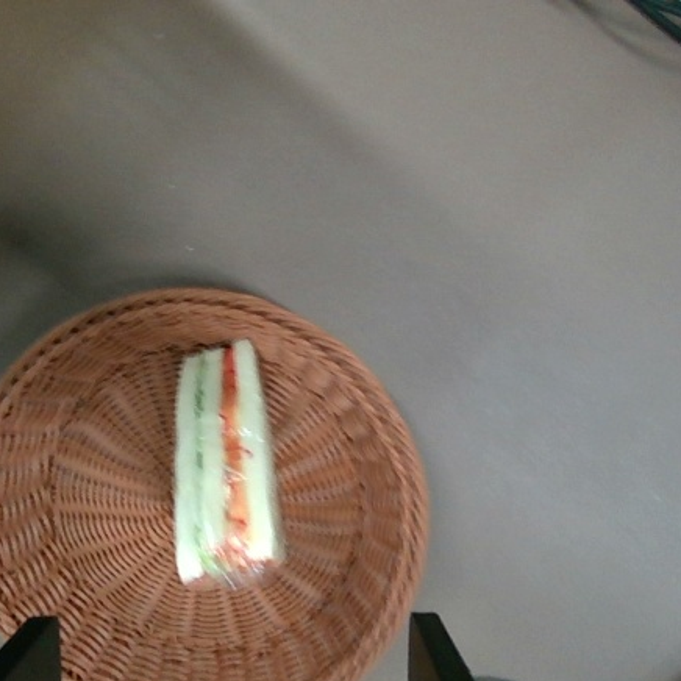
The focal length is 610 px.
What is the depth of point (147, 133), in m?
0.397
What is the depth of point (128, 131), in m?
0.397
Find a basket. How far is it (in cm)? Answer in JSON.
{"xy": [35, 467], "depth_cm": 40.5}
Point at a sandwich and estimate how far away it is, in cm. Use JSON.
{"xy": [227, 464], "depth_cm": 32.5}
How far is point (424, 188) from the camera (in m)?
0.401
